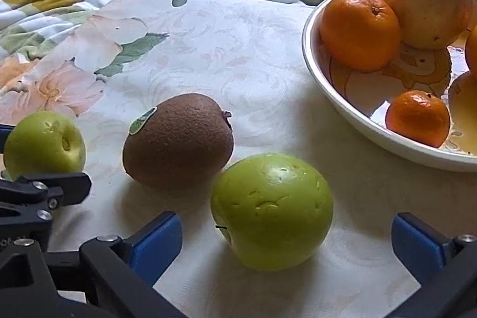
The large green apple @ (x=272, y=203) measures 4.9 cm across.
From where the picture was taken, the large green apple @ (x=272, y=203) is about 15.0 cm away.
